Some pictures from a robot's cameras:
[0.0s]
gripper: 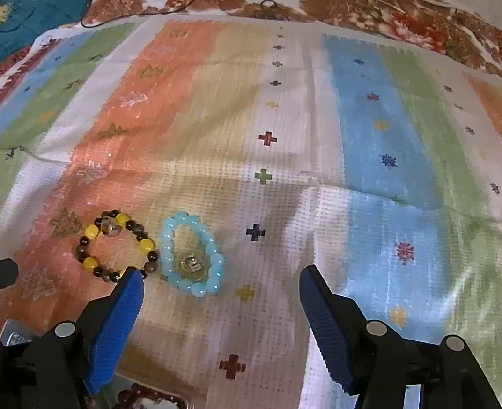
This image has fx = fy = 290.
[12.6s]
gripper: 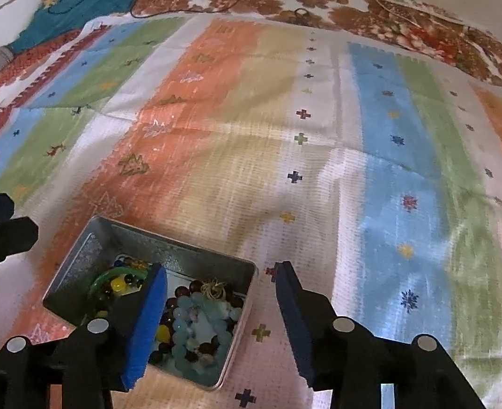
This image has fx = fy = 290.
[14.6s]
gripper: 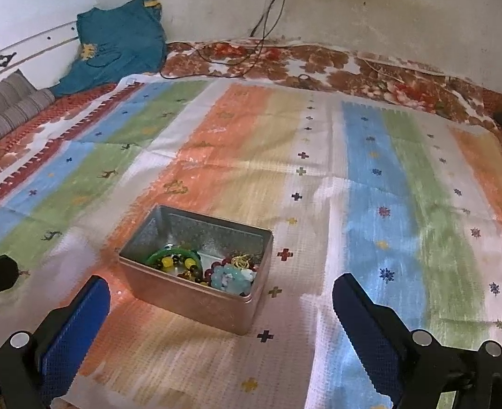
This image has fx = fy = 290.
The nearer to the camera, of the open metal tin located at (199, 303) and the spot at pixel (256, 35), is the open metal tin located at (199, 303).
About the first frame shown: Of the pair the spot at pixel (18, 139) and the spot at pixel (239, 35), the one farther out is the spot at pixel (239, 35).
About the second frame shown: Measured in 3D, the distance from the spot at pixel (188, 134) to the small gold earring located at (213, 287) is 0.207 meters.
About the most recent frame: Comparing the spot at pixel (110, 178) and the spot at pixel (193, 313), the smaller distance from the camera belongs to the spot at pixel (193, 313).
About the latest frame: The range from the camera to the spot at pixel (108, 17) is 0.958 meters.
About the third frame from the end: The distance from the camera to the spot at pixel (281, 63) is 0.403 meters.
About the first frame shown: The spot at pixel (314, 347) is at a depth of 0.193 meters.
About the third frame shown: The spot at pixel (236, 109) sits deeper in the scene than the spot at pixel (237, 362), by 0.416 meters.
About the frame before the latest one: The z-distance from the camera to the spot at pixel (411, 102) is 0.427 meters.
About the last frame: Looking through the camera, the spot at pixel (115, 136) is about 0.572 meters away.
